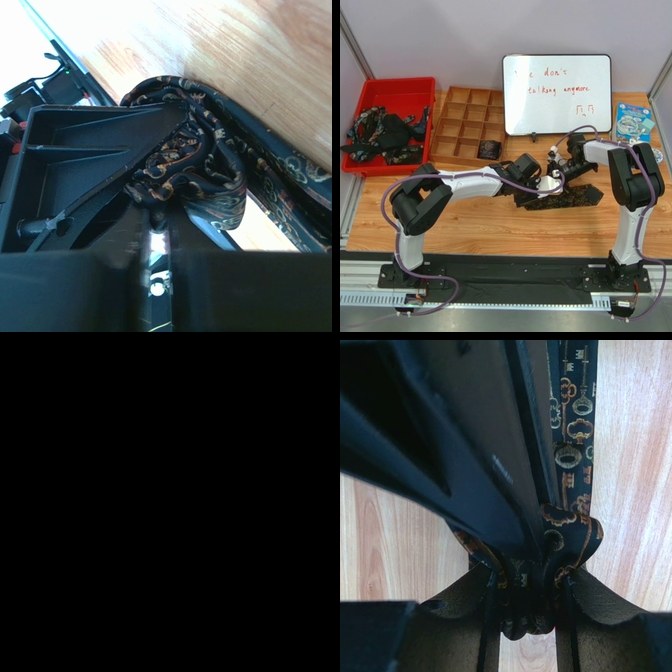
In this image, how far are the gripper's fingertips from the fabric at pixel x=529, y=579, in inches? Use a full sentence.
The gap from the gripper tips to the fabric at pixel x=529, y=579 is around 1.6 in.
